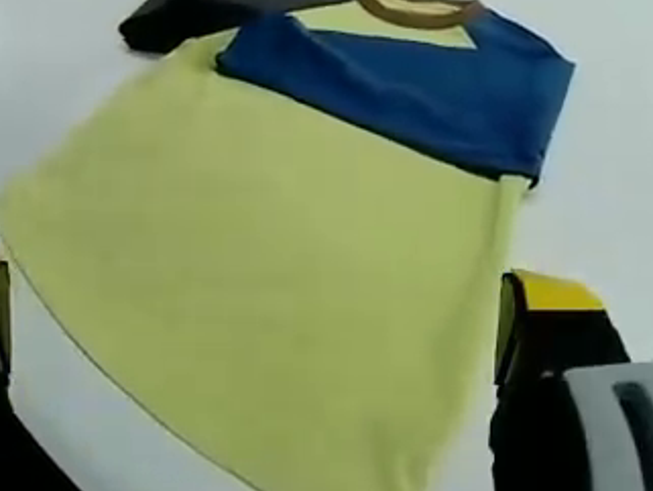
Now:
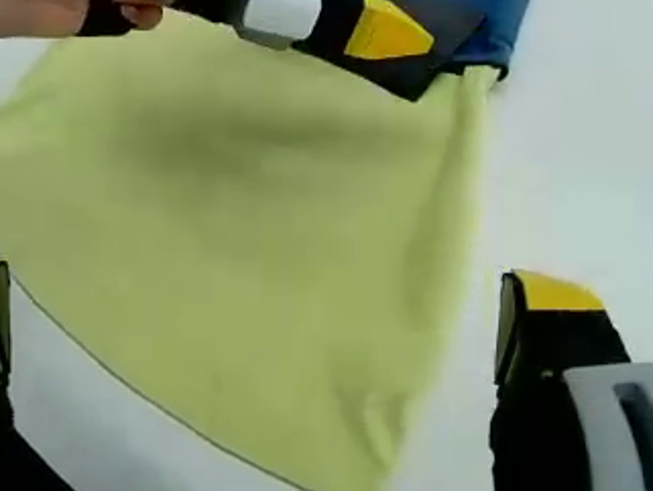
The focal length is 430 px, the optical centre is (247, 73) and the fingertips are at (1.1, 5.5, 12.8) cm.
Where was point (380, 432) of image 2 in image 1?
[401, 481]
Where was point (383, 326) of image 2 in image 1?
[412, 397]
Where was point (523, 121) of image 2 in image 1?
[550, 225]
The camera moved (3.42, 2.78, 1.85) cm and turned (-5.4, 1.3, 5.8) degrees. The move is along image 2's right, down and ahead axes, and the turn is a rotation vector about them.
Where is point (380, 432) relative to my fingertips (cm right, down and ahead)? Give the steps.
Same point in image 1: (401, 481)
Lens distortion: too large to triangulate
Depth ≈ 12.4 cm
Right of the camera ≈ 5.4 cm
Down from the camera ≈ 14.7 cm
Offset = (right, down, depth) - fingertips = (5.4, 14.7, 12.4) - (1.1, 5.5, 12.8) = (4.3, 9.2, -0.4) cm
Between the fingers? no
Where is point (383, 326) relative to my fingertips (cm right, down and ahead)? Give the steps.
Same point in image 1: (412, 397)
Lens distortion: too large to triangulate
Depth ≈ 15.7 cm
Right of the camera ≈ 5.9 cm
Down from the camera ≈ 11.0 cm
Offset = (right, down, depth) - fingertips = (5.9, 11.0, 15.7) - (1.1, 5.5, 12.8) = (4.8, 5.5, 2.9) cm
Between the fingers? no
